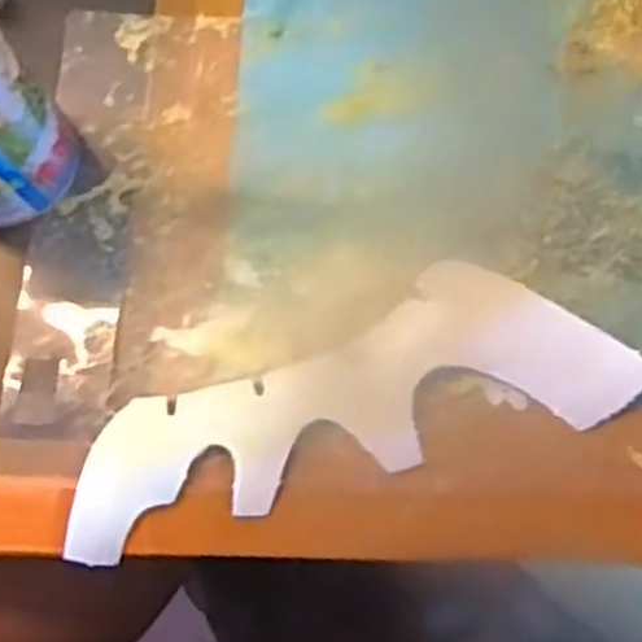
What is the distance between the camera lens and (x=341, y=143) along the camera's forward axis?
16.13 inches

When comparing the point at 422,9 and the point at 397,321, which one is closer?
the point at 397,321

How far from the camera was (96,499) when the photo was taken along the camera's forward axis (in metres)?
0.377

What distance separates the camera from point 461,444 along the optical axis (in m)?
0.375

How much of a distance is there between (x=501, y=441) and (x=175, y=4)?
0.839 feet

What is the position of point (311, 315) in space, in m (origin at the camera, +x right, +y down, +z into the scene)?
(-0.003, -0.003, 0.392)

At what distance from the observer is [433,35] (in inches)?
16.44

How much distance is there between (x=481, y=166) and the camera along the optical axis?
1.312 ft

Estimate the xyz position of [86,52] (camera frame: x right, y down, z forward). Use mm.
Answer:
(-108, -126, 436)

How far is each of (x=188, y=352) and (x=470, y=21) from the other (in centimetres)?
20.0

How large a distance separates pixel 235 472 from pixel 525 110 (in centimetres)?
20.4

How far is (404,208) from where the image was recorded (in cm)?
39.8

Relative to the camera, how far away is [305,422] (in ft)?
1.242

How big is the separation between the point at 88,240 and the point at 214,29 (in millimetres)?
116

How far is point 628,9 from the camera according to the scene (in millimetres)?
416

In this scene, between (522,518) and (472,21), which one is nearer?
(522,518)

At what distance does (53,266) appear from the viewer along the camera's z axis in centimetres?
41.2

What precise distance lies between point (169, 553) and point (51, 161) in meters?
0.169

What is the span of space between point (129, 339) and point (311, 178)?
0.105 meters

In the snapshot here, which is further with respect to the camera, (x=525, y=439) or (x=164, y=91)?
(x=164, y=91)

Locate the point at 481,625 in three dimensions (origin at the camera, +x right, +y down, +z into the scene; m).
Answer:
(0.092, 0.171, 0.511)
